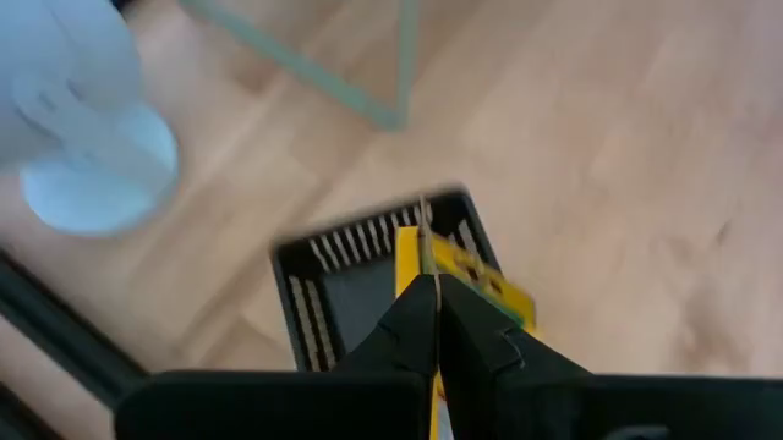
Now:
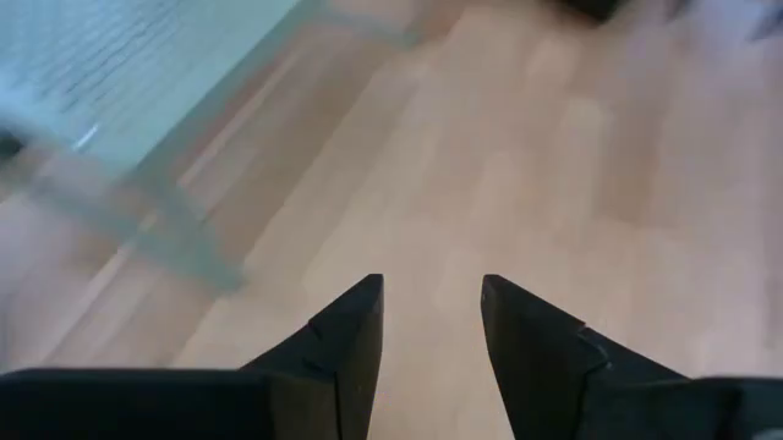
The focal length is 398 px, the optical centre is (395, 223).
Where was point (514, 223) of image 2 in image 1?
[691, 108]
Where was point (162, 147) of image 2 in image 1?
out of view
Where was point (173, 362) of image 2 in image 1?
[333, 189]
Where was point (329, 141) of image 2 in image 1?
out of view
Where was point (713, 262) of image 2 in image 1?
out of view
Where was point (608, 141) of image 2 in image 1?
out of view
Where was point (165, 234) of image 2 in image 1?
[322, 66]
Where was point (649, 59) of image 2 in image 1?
out of view
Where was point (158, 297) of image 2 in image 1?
[317, 127]
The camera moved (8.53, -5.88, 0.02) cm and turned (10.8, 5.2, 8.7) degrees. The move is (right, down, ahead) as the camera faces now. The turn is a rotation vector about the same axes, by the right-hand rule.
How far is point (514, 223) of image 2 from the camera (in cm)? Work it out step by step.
Same point in image 1: (691, 108)
Lens distortion: small
Without the rotation = (691, 108) rotated by (-10.8, -5.2, -8.7) degrees = (615, 154)
Shift in x = 615 - 514 = 101 px
Pixels from centre = 615 - 395 = 220 px
Depth = (focal length · move right - pixels from centre · move ahead) / shift = (398 · 8.53 - 220 · 0.02) / 101 = (3394.94 - 4.4) / 101 = 3390.54 / 101 = 33.6 cm
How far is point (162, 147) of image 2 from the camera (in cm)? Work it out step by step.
Same point in image 1: out of view, so can't triangulate
Depth by eye ≈ 17.1 cm
